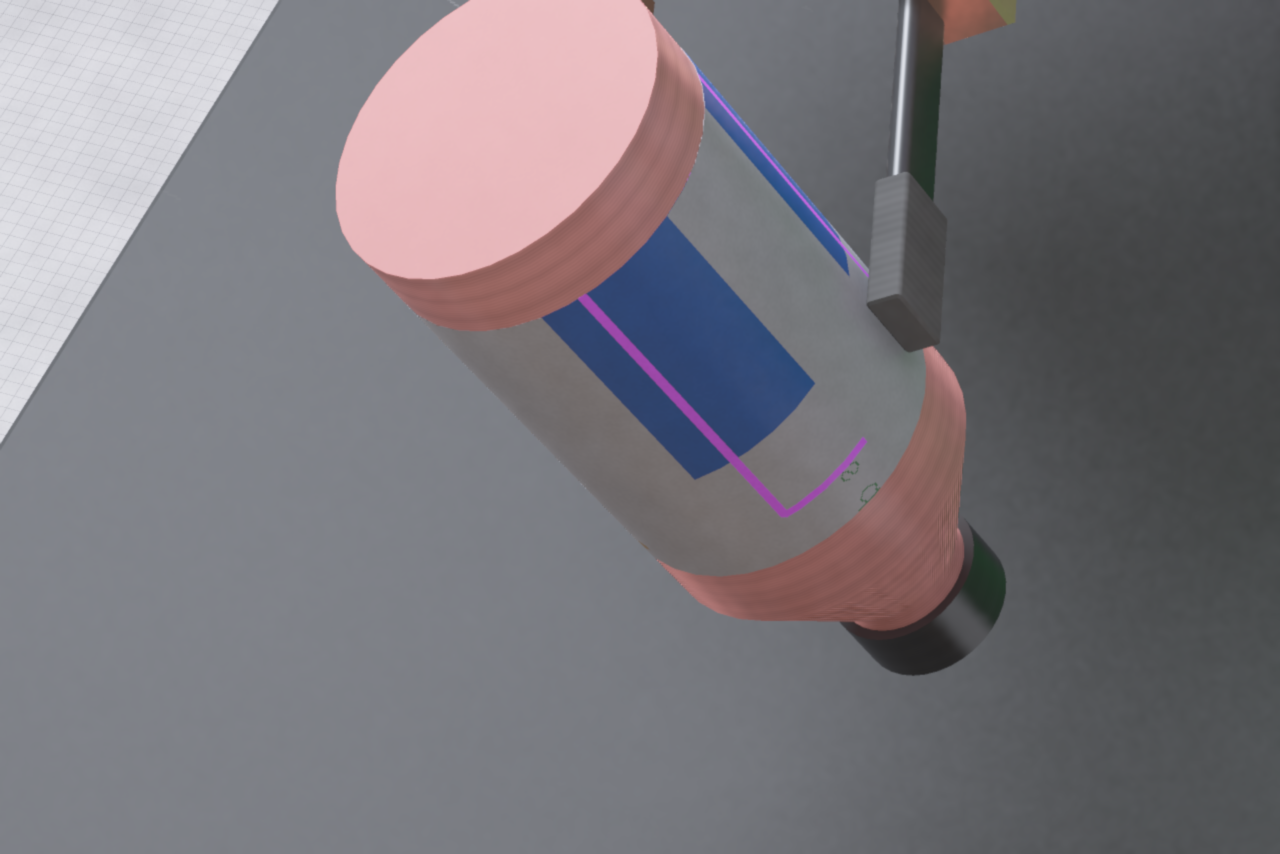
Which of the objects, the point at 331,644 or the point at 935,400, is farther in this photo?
the point at 331,644

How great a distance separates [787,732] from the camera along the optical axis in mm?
954

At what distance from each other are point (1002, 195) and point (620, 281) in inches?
14.83

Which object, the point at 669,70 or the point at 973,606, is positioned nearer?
the point at 669,70

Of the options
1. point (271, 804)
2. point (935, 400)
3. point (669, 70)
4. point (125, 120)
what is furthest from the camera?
point (125, 120)

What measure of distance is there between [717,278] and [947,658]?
0.12 metres

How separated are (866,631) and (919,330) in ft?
0.25

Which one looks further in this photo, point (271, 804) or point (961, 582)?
point (271, 804)

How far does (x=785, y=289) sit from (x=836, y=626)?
25.6 centimetres

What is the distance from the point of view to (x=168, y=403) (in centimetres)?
102.1

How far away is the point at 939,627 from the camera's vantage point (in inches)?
31.53

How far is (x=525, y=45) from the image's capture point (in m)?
0.72

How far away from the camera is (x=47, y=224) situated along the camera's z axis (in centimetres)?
213.9

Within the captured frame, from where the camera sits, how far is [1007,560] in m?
0.99

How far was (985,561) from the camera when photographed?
0.81 metres

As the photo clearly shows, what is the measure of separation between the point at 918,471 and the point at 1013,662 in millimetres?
215

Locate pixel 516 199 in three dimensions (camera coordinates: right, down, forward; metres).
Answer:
(-0.020, -0.036, 0.703)

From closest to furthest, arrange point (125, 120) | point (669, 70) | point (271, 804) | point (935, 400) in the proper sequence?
point (669, 70) < point (935, 400) < point (271, 804) < point (125, 120)

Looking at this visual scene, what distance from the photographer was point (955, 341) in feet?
3.40

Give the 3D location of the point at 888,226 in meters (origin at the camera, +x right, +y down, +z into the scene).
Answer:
(0.043, -0.035, 0.757)

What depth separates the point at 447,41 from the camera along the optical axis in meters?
0.73

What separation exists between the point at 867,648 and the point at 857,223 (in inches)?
10.51

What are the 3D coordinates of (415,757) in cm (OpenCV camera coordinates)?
(-4.9, 7.1, 94.9)
